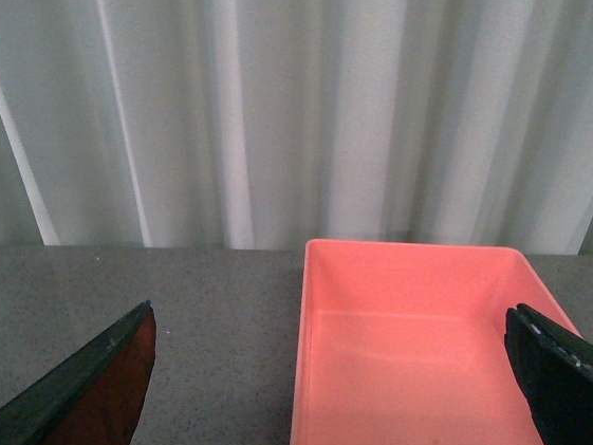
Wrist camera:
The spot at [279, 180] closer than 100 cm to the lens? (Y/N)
Y
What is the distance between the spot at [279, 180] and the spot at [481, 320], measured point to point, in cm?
Looks like 33.2 cm.
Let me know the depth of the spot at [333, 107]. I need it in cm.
Maybe 56.5 cm.
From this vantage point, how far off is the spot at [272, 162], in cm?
It's 61.2 cm away.
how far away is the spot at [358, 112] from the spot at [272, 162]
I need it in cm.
They're about 14.2 cm apart.
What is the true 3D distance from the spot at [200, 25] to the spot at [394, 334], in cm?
It comes to 45.8 cm.
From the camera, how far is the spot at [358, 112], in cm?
Close to 55.5 cm.
